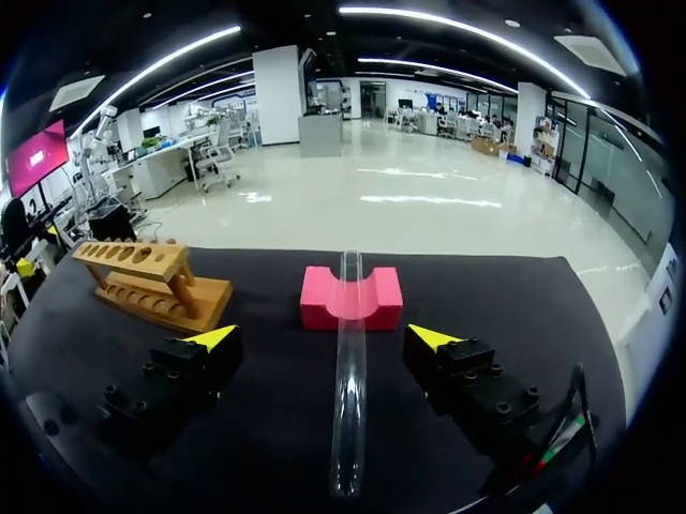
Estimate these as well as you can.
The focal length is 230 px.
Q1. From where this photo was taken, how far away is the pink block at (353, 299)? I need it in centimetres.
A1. 18.5cm

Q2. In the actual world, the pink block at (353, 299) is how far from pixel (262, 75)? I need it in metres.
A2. 5.260m

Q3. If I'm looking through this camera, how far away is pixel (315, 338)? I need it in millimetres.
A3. 181mm

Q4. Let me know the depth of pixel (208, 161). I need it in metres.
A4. 2.600m

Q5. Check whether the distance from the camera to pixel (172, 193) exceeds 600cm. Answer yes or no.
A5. No

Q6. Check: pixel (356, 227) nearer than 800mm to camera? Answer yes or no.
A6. No

